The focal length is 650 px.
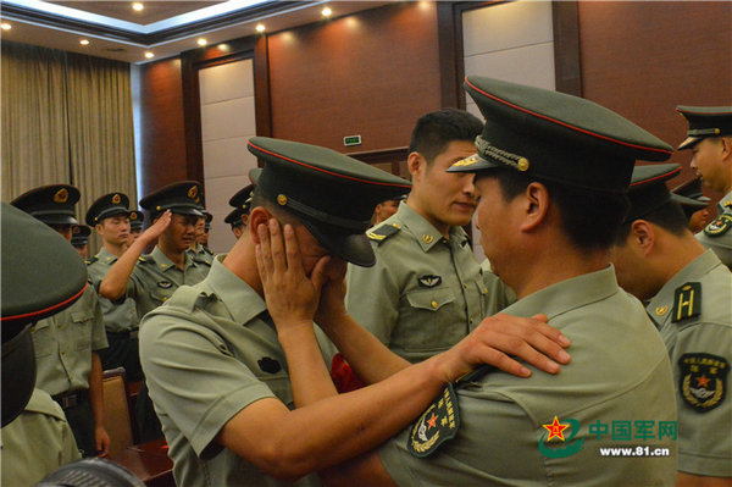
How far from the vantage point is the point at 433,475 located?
3.46 ft

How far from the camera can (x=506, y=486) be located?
102 centimetres

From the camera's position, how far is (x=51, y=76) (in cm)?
973

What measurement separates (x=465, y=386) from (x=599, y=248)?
0.35 meters

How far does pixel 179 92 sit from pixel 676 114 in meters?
7.13

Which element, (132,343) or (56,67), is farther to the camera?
(56,67)

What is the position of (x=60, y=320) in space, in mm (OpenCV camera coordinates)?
(-1624, 408, 3443)

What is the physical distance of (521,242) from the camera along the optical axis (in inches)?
45.3

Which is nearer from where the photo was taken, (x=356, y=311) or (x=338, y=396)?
(x=338, y=396)

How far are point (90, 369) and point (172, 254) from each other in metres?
1.61

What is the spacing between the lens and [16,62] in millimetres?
9344

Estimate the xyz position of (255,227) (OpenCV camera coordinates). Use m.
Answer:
(-0.24, -0.03, 1.42)

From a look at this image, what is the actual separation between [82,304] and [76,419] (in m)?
0.63

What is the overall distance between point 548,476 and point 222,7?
9.07m

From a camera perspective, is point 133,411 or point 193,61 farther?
point 193,61

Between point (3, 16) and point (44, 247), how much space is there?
9066 millimetres

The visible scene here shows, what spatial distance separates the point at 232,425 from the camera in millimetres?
1188

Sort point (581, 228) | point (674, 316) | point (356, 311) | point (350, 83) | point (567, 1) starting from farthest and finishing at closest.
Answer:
point (350, 83) > point (567, 1) > point (356, 311) > point (674, 316) > point (581, 228)

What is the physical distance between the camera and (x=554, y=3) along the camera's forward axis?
726cm

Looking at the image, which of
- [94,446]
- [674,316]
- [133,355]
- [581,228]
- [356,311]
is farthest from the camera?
[133,355]

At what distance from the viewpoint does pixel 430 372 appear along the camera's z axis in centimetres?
112

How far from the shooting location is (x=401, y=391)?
1.11 meters

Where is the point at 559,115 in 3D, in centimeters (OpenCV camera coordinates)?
(33, -22, 111)
